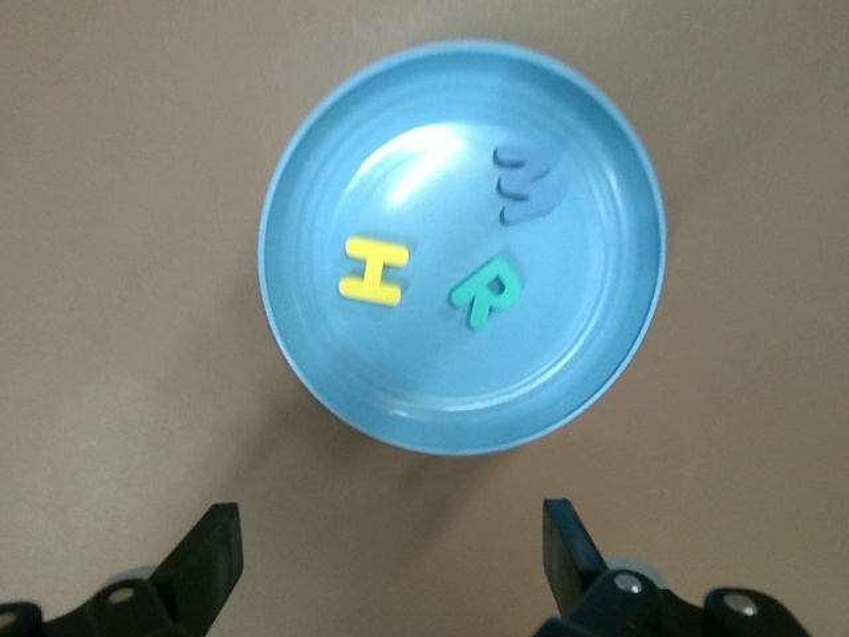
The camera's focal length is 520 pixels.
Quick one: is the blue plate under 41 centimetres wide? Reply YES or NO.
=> YES.
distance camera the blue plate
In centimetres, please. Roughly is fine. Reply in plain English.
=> The camera is 26 centimetres from the blue plate.
